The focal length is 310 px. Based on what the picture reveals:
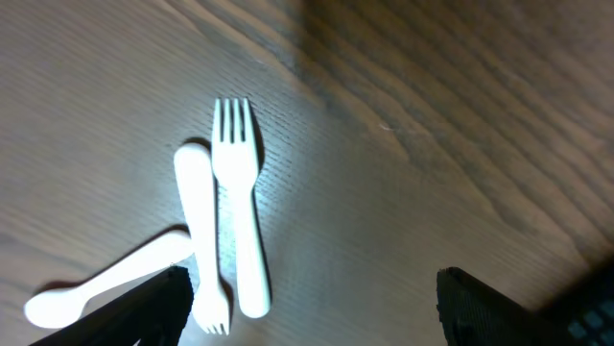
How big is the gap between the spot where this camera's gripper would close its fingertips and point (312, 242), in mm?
119

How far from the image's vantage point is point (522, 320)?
0.204 ft

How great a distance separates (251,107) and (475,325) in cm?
14.6

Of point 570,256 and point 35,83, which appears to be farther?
point 570,256

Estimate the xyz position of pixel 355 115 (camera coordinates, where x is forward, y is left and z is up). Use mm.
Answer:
(178, -26, 33)

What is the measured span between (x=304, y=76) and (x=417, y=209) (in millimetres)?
110

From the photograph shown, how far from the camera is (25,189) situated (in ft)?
0.657

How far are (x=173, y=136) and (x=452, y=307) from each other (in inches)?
6.56

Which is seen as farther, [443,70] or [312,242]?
[312,242]

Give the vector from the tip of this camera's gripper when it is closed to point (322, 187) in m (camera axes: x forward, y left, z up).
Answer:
(0.101, -0.009, 0.025)

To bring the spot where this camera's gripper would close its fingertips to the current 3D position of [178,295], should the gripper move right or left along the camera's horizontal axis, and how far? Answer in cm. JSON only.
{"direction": "left", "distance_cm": 3.6}

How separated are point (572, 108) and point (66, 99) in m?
0.288

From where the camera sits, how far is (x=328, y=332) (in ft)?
0.809

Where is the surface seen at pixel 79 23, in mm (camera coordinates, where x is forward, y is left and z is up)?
(161, 121, 78)

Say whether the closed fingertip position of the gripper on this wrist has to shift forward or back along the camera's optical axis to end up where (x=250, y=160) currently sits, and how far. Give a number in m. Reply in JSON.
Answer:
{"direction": "forward", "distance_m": 0.093}

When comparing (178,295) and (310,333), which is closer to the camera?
(178,295)

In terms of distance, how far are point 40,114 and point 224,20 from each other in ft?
0.406

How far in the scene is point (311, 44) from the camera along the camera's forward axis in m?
0.163

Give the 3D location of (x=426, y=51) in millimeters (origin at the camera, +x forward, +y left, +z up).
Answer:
(164, -62, 64)

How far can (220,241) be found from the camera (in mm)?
214

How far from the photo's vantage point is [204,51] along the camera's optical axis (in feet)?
0.544

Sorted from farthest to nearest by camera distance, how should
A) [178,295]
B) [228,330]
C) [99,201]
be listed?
[228,330], [99,201], [178,295]

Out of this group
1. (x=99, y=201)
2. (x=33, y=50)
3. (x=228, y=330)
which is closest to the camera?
(x=33, y=50)

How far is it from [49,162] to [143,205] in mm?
61

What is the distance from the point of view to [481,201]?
19.8 centimetres

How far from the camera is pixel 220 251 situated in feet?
0.713

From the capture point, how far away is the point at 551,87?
0.170 m
